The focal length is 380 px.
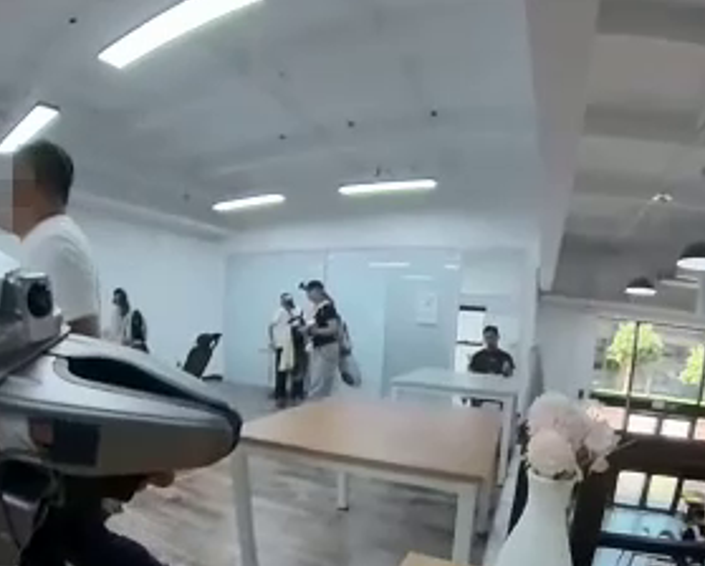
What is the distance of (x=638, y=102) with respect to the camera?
324.8 cm

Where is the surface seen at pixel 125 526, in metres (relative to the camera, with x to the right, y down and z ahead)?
(-1.391, 1.294, 1.807)

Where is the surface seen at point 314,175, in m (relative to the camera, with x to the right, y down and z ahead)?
(-0.611, -1.700, 6.281)

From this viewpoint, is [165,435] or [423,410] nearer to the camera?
[165,435]

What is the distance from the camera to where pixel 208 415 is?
175 mm

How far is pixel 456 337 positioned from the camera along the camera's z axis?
201.41 inches

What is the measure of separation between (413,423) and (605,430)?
4.366ft

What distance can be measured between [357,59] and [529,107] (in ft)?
5.984

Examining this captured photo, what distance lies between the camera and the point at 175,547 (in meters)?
1.656

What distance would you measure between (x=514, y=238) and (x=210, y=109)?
4125 mm

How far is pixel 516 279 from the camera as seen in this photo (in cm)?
505.8

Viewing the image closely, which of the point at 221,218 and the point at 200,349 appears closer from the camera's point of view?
the point at 200,349

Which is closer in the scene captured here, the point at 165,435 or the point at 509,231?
the point at 165,435

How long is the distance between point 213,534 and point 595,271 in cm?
676.4

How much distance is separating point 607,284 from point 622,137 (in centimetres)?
327.7

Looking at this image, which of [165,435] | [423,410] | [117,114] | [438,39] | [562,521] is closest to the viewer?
[165,435]

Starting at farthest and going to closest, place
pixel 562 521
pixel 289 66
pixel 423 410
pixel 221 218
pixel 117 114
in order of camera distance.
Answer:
pixel 221 218 > pixel 117 114 > pixel 289 66 > pixel 423 410 > pixel 562 521

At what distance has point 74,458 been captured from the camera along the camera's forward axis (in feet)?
0.454

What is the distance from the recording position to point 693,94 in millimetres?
2804

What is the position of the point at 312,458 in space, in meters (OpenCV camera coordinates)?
(-0.153, 0.583, 1.208)

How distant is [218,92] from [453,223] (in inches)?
131.42

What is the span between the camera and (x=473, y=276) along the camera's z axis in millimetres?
5298

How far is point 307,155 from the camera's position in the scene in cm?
554.4
